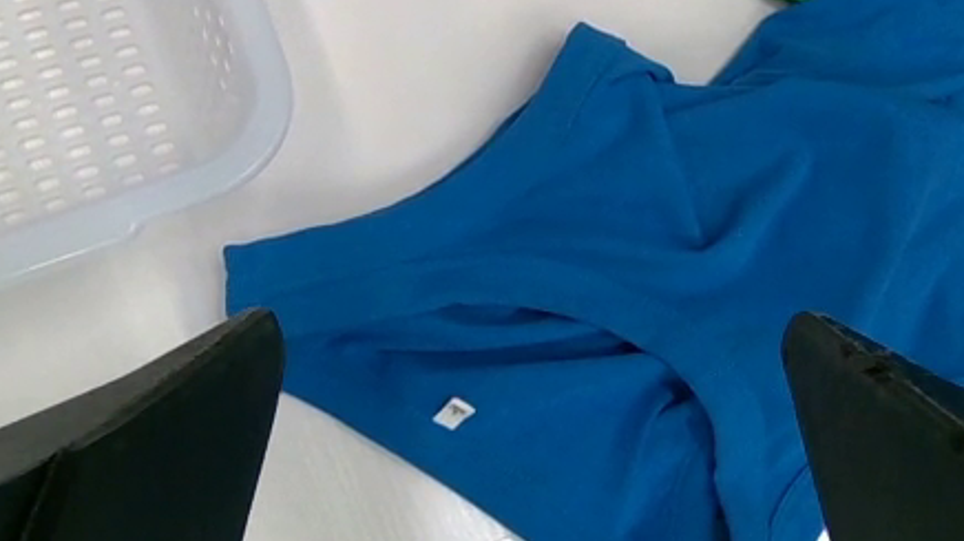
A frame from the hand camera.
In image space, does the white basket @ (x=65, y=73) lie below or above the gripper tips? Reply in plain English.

In the picture, the white basket @ (x=65, y=73) is above the gripper tips.

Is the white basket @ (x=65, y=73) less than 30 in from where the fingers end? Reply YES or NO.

YES

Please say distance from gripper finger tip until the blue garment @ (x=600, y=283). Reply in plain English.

Distance is 9.1 in.

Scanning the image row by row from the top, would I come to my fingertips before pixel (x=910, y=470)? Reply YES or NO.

YES.

